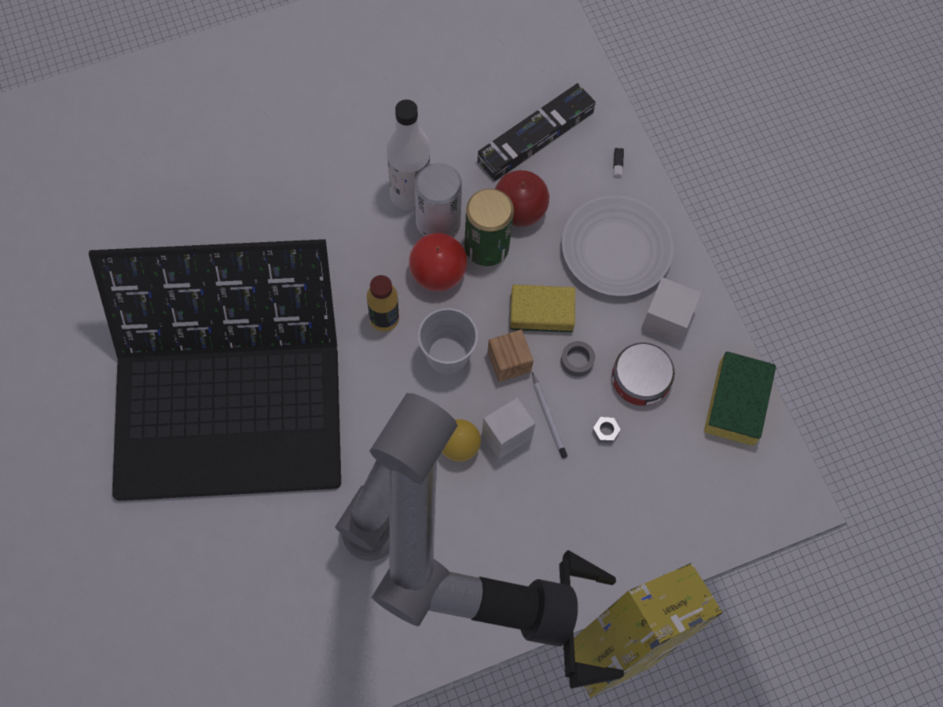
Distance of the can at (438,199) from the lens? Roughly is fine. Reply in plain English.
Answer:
The distance between the lens and the can at (438,199) is 1.7 metres.
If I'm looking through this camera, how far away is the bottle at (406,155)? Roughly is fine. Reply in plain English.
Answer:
Seen from the camera, the bottle at (406,155) lies at a depth of 1.7 metres.
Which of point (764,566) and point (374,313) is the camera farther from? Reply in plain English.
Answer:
Depth comparison of point (764,566) and point (374,313): the farther is point (764,566).
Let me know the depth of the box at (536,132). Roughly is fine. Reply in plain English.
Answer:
Looking through the camera, the box at (536,132) is about 1.9 metres away.
